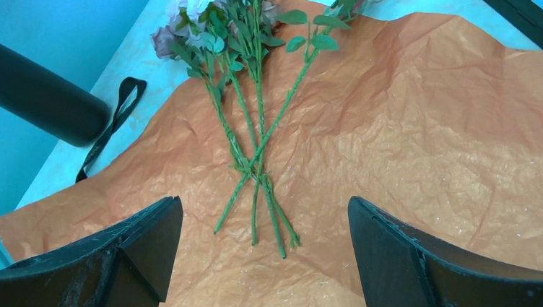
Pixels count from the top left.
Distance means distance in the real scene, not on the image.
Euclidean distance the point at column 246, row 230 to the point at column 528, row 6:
13.4 in.
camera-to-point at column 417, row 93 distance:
11.5 in.
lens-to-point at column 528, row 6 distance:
11.0 in.
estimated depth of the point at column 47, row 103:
19.7 in.
